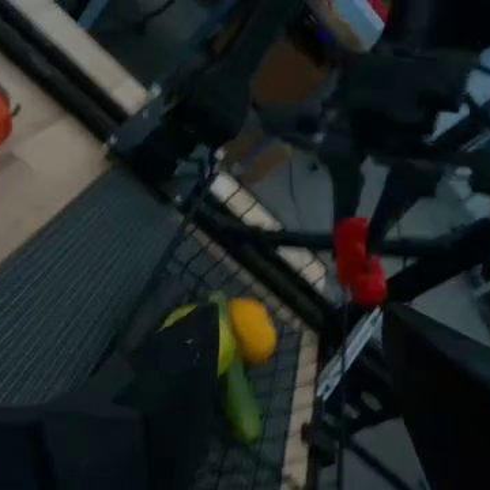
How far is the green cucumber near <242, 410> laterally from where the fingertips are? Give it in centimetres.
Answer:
Left: 3.5cm
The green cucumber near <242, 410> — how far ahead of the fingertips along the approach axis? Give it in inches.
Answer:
10.6in
